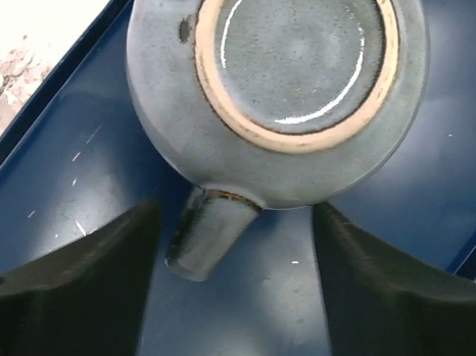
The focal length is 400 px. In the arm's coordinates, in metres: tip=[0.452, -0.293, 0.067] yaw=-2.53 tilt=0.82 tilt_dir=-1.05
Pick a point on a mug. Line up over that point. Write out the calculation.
Mug: at (277, 40)
Where the gripper would land: (234, 208)
Error right in the picture ≈ 0.008 m
Error up in the picture ≈ 0.052 m
Picture right, in the arm's axes = (cos(yaw), sin(yaw)) = (cos(-2.53), sin(-2.53)) = (-0.819, -0.574)
Picture up, in the arm's axes = (-sin(yaw), cos(yaw)) = (0.574, -0.819)
Move = error right * picture right + error up * picture up = 0.008 * (-0.819, -0.574) + 0.052 * (0.574, -0.819) = (0.023, -0.047) m
Target = tip + move = (0.452, -0.293) + (0.023, -0.047) = (0.475, -0.340) m
Length of the move = sqrt(0.023^2 + (-0.047)^2) = 0.052 m
Lined up already (within 0.02 m)? 0.052 >= 0.02, so no
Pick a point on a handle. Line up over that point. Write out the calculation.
Handle: at (216, 216)
Where the gripper would land: (234, 208)
Error right in the picture ≈ -0.008 m
Error up in the picture ≈ 0.003 m
Picture right, in the arm's axes = (cos(yaw), sin(yaw)) = (cos(-2.53), sin(-2.53)) = (-0.819, -0.574)
Picture up, in the arm's axes = (-sin(yaw), cos(yaw)) = (0.574, -0.819)
Move = error right * picture right + error up * picture up = -0.008 * (-0.819, -0.574) + 0.003 * (0.574, -0.819) = (0.008, 0.002) m
Target = tip + move = (0.452, -0.293) + (0.008, 0.002) = (0.460, -0.291) m
Length of the move = sqrt(0.008^2 + 0.002^2) = 0.008 m
Lined up already (within 0.02 m)? 0.008 < 0.02, so yes
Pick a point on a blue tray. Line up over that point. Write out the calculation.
Blue tray: at (243, 334)
Where the gripper would land: (234, 208)
Error right in the picture ≈ 0.006 m
Error up in the picture ≈ -0.073 m
Picture right, in the arm's axes = (cos(yaw), sin(yaw)) = (cos(-2.53), sin(-2.53)) = (-0.819, -0.574)
Picture up, in the arm's axes = (-sin(yaw), cos(yaw)) = (0.574, -0.819)
Move = error right * picture right + error up * picture up = 0.006 * (-0.819, -0.574) + (-0.073) * (0.574, -0.819) = (-0.047, 0.056) m
Target = tip + move = (0.452, -0.293) + (-0.047, 0.056) = (0.405, -0.237) m
Length of the move = sqrt((-0.047)^2 + 0.056^2) = 0.073 m
Lined up already (within 0.02 m)? 0.073 >= 0.02, so no
